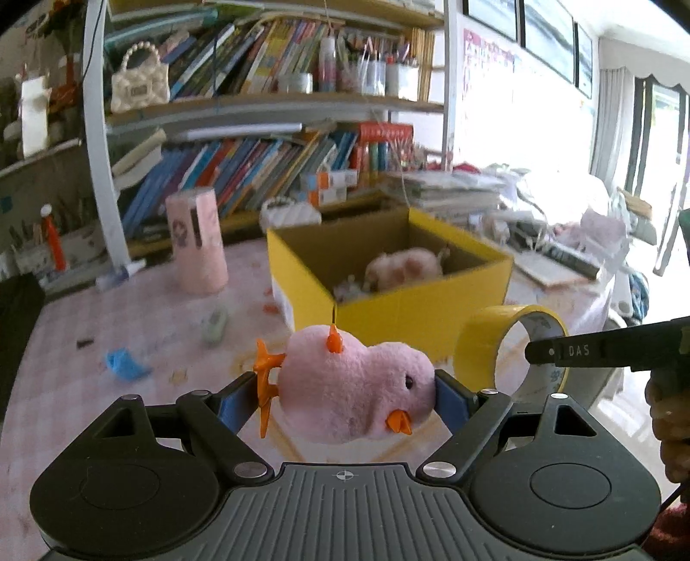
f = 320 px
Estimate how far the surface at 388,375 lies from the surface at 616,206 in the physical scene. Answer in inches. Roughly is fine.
141in
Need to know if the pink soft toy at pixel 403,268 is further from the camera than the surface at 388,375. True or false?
true
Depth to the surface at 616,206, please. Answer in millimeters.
2299mm
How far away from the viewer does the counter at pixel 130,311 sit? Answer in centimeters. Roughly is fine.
45cm
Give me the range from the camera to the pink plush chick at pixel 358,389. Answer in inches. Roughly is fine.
5in
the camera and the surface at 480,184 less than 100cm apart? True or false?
true
